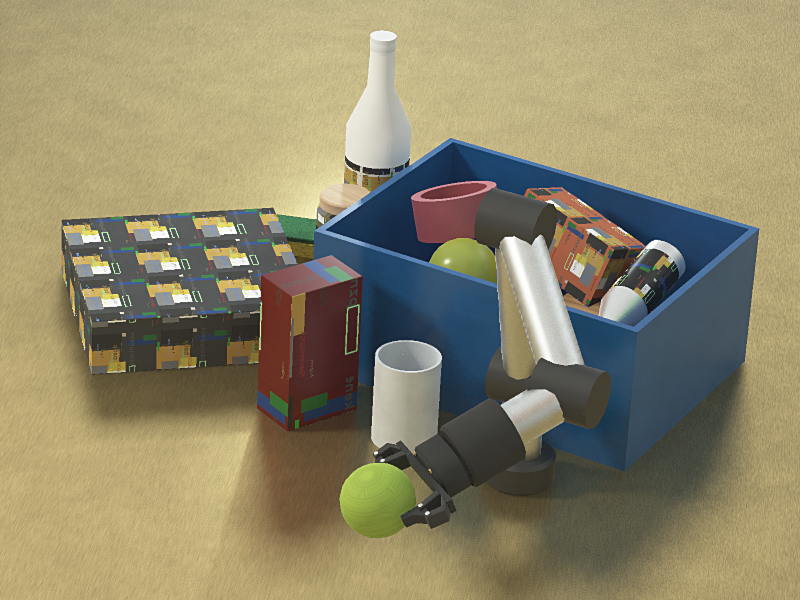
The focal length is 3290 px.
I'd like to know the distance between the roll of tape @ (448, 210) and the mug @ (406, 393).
about 0.26 m
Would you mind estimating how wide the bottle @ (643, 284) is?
about 0.05 m
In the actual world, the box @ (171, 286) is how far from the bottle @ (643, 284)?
about 0.54 m
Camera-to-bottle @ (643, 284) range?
about 3.58 m
